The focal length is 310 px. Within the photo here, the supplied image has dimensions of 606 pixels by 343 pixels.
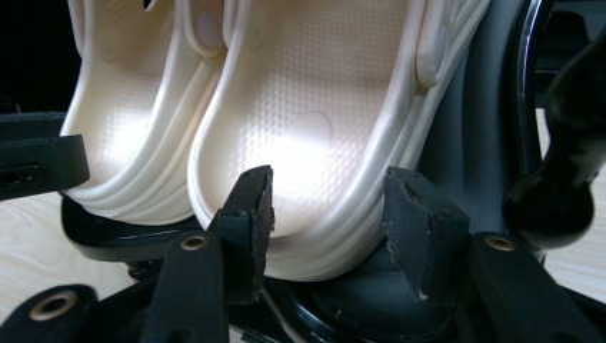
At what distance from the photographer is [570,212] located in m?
0.064

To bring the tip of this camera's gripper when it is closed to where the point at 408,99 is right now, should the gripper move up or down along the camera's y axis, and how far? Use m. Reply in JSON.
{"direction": "up", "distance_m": 0.033}

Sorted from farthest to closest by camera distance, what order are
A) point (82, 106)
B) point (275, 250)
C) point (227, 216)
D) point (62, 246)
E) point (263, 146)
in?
point (62, 246)
point (82, 106)
point (263, 146)
point (275, 250)
point (227, 216)

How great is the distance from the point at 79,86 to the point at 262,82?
0.355 ft

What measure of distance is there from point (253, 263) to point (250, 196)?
0.055 ft

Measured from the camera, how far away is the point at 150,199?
0.510 feet

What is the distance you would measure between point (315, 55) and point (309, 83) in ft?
0.048

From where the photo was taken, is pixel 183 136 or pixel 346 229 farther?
pixel 183 136

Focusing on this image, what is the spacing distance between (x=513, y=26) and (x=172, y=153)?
0.619 feet

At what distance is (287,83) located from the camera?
0.510ft

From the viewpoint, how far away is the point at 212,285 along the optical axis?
0.055m

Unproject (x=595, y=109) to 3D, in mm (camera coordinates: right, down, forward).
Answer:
(48, -10, 51)

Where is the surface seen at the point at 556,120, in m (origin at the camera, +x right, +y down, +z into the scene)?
(0.047, -0.009, 0.057)

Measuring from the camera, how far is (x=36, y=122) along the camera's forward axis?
0.526ft

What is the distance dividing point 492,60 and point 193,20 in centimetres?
15.3

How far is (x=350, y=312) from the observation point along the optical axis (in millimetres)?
126

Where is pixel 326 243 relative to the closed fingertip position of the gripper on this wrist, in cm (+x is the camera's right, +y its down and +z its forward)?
(0.0, 2.0, 0.2)

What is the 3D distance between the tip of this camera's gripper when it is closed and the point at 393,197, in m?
0.028

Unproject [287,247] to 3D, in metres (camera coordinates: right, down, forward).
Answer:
(-0.005, 0.025, 0.099)

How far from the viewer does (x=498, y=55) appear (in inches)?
6.29

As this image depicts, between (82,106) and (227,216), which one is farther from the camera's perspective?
(82,106)

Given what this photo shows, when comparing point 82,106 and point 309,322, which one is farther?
point 82,106

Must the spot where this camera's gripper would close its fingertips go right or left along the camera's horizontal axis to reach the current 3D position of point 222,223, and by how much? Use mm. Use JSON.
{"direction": "left", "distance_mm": 27}

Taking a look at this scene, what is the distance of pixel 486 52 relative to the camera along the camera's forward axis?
0.162 meters

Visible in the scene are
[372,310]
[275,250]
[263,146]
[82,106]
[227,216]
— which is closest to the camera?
[227,216]

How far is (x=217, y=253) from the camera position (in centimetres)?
6.4

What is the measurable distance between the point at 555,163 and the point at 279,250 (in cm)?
7.4
